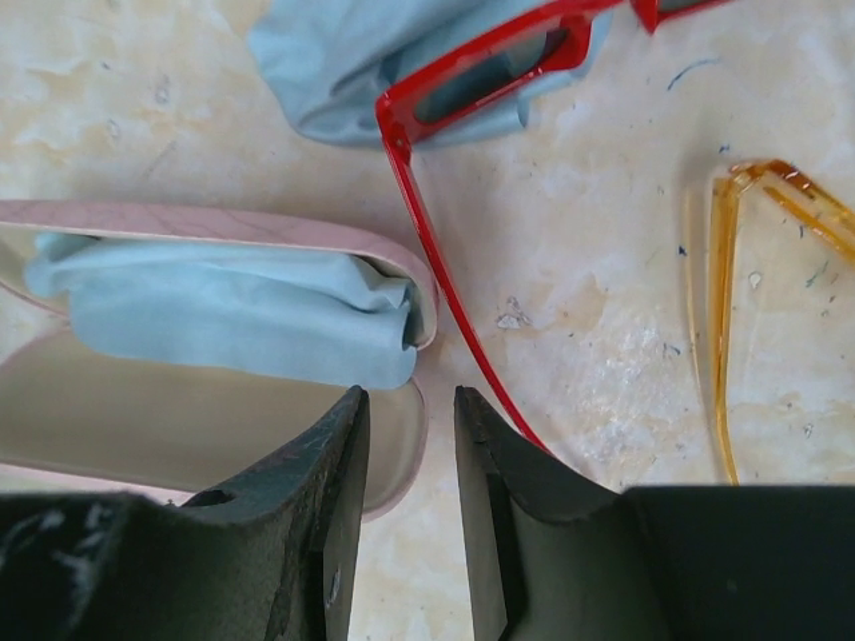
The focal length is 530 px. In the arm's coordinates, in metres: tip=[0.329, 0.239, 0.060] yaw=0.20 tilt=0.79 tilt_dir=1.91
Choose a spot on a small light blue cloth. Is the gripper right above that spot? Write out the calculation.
Small light blue cloth: at (301, 314)
Going straight down, the gripper lands at: (433, 367)
Error right in the picture: about -0.042 m
Error up in the picture: about 0.020 m
Picture right, in the arm's axes = (cos(yaw), sin(yaw)) = (cos(0.20), sin(0.20)) = (0.980, 0.199)
Picture up, in the arm's axes = (-sin(yaw), cos(yaw)) = (-0.199, 0.980)
Move = error right * picture right + error up * picture up = -0.042 * (0.980, 0.199) + 0.020 * (-0.199, 0.980) = (-0.045, 0.011) m
New position = tip + move = (0.329, 0.239) + (-0.045, 0.011) = (0.284, 0.250) m
Distance to move = sqrt((-0.045)^2 + 0.011^2) = 0.046 m
Lined up (within 0.02 m)? 0.046 >= 0.02, so no
